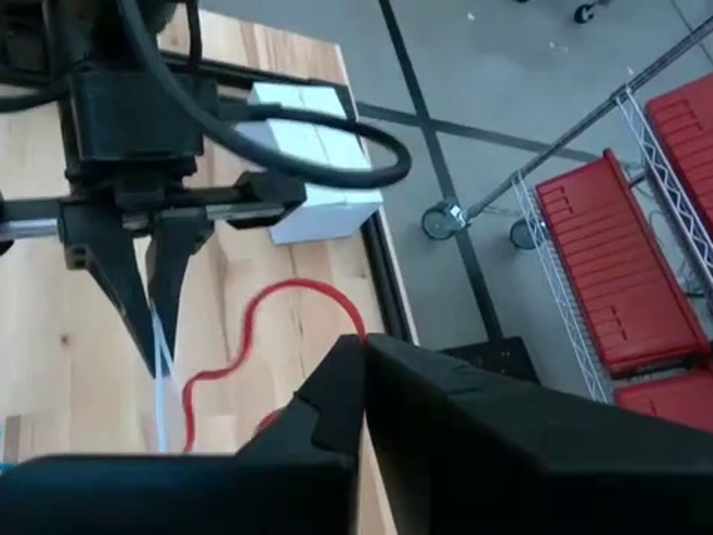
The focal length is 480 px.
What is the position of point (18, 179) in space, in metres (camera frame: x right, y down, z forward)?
(-0.312, -0.082, 0.415)

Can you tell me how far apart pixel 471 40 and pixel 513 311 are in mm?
1549

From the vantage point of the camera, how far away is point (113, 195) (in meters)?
0.215

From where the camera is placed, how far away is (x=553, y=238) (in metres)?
1.361

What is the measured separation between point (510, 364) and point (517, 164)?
1.582 m

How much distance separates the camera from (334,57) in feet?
2.380

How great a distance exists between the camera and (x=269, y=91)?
512mm

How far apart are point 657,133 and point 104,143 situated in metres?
1.251

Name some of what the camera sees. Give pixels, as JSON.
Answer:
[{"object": "red rubber band", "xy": [248, 330]}]

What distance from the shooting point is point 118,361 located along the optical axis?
1.282 feet

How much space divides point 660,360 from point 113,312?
1216mm

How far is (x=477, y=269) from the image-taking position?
5.764ft

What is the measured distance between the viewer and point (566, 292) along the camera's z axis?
4.415 ft

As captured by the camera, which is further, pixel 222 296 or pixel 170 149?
pixel 222 296

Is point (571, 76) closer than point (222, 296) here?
No

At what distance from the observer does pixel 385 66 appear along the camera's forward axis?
2.066 meters

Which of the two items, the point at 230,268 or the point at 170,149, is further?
the point at 230,268

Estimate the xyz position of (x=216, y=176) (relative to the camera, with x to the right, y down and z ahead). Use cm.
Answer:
(-15.7, -10.2, 52.5)
